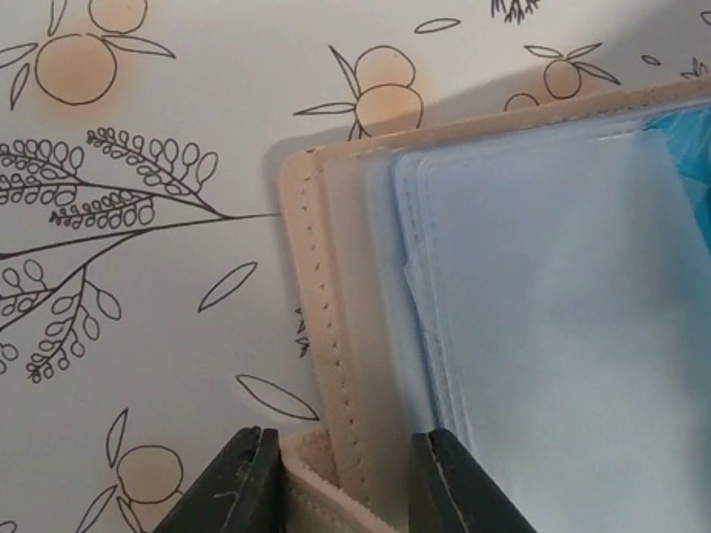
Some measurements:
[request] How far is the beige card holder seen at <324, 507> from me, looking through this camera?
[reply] The beige card holder seen at <324, 507> sits 3.4 in from the camera.
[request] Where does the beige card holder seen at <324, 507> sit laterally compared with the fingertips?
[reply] The horizontal offset in the image from the tool tip to the beige card holder seen at <324, 507> is 0.1 in left.
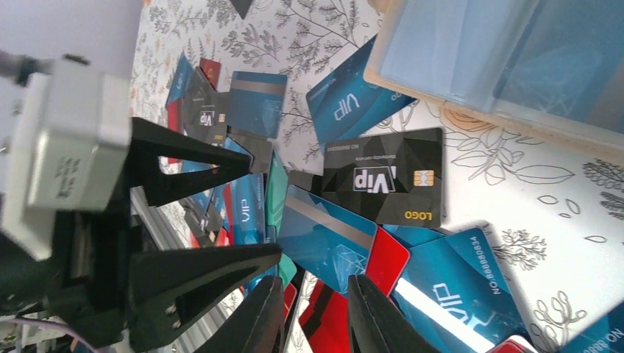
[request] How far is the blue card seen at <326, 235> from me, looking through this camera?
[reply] The blue card seen at <326, 235> sits 8.6 in from the camera.
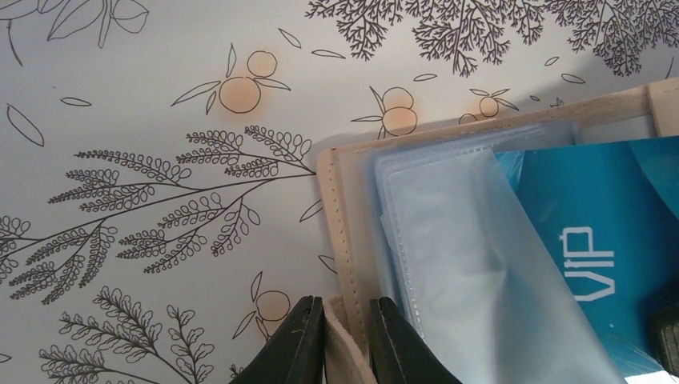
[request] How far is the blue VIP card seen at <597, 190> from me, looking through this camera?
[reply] The blue VIP card seen at <597, 190> sits 3.6 in from the camera.
